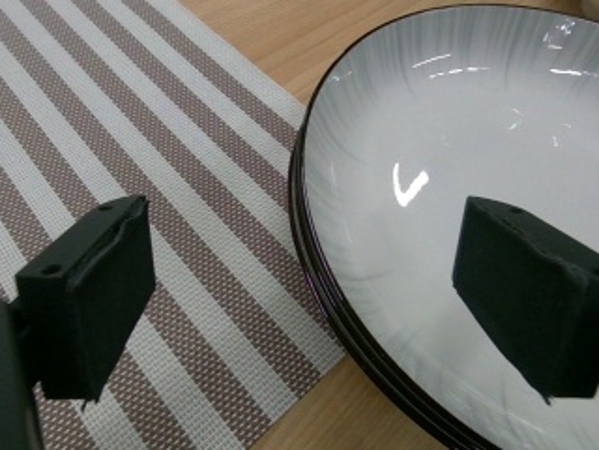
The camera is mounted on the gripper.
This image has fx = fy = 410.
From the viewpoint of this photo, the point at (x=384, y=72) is 17.2 cm away.
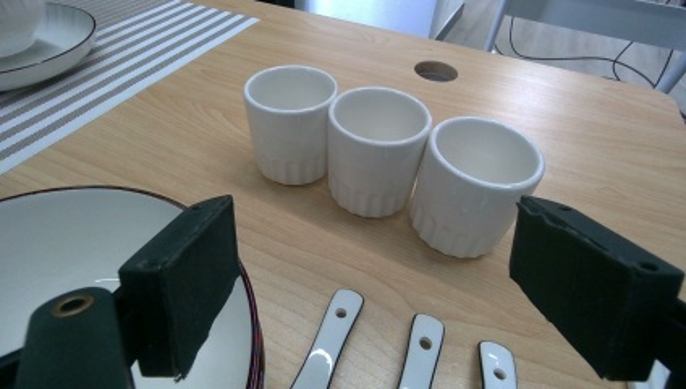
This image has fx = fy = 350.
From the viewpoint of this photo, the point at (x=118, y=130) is 30.1 cm away.
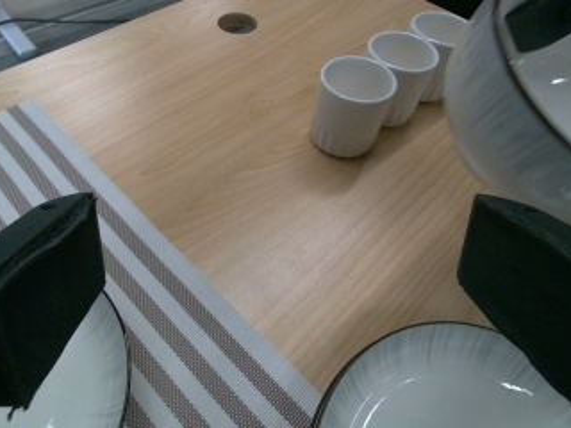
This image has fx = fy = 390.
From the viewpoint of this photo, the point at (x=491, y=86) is 14.8 cm away.
